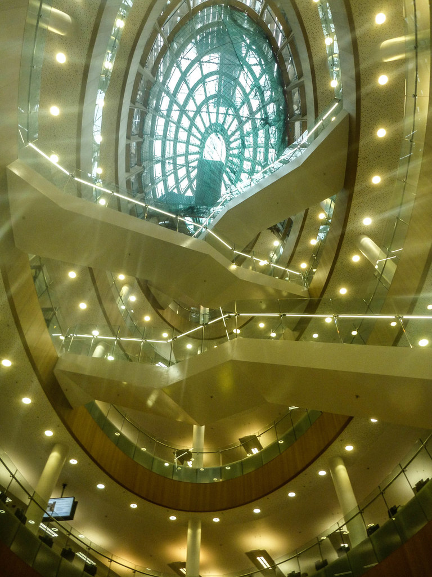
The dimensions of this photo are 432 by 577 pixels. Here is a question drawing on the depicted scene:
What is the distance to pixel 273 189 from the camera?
14680 millimetres

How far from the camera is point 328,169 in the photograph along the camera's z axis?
45.0ft

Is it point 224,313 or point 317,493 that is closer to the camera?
point 224,313

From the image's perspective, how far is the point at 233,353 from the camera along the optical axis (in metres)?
9.29

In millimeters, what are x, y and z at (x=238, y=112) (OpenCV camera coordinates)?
(1611, -12429, 28188)

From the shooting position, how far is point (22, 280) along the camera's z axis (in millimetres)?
9977

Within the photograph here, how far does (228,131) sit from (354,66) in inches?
692

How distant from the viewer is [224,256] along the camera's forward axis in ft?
47.6

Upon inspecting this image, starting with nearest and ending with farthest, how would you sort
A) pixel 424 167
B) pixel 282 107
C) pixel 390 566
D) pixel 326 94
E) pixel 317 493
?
1. pixel 390 566
2. pixel 424 167
3. pixel 317 493
4. pixel 326 94
5. pixel 282 107

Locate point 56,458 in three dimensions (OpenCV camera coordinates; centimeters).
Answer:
(-460, 489, 1149)

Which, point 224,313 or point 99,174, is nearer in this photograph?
point 224,313

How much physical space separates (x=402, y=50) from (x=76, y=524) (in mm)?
18099

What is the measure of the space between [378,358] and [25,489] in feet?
26.0

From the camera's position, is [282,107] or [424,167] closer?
[424,167]

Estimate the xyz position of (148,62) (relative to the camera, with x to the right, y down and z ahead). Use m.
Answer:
(-3.74, -12.46, 22.00)

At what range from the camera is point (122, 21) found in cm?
1592

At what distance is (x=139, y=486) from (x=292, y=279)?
31.2 ft

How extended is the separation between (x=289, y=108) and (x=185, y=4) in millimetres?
9773

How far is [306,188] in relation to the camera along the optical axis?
47.9 feet

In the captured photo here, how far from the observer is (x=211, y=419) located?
11.2 metres

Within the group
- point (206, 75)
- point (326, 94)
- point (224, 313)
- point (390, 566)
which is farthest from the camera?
point (206, 75)

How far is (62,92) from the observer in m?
14.0

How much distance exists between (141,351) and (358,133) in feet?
31.6
